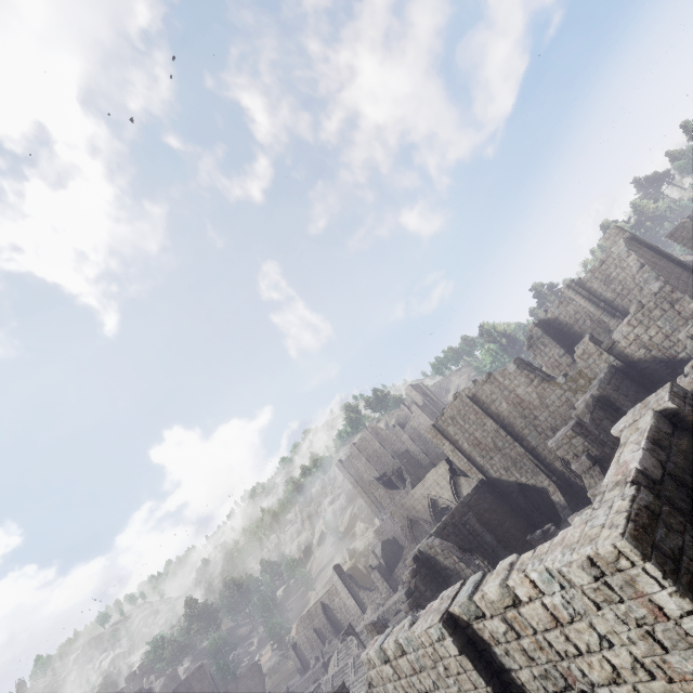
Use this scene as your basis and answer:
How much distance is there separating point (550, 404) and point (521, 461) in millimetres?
5433

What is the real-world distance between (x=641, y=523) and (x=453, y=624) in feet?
16.4

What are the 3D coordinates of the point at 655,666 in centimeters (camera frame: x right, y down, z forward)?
(409, 423, 459)

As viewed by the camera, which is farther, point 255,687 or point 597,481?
point 255,687

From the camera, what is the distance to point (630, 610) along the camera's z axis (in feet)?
15.2

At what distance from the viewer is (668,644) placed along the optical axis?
4406mm

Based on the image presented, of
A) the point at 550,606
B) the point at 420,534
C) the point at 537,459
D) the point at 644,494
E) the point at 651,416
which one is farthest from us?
the point at 420,534

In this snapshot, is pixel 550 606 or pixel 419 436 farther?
pixel 419 436

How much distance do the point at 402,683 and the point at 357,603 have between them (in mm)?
36489

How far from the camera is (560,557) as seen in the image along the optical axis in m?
5.31

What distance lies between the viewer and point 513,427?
26.8 metres

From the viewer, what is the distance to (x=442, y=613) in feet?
25.5

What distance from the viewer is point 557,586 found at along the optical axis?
5.70 m

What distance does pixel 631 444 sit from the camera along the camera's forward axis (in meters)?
7.04

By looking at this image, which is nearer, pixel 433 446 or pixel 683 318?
pixel 683 318

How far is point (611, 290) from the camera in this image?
27891 millimetres

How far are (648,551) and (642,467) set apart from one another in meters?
2.09

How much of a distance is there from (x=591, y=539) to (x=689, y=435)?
4.32 meters

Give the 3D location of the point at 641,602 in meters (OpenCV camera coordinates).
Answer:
(3.83, 3.33, 4.50)

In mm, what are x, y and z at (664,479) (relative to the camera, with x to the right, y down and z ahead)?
(5492, 2292, 5988)

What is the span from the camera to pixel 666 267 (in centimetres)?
2247

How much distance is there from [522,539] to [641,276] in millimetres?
20318

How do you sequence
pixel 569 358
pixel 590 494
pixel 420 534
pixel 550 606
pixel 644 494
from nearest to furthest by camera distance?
pixel 644 494 → pixel 550 606 → pixel 590 494 → pixel 569 358 → pixel 420 534
